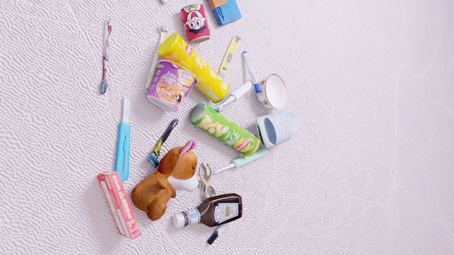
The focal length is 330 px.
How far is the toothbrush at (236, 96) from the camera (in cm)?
95.6
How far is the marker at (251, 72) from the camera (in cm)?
101.5
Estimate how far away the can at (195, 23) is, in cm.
89.8
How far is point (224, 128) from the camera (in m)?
0.89
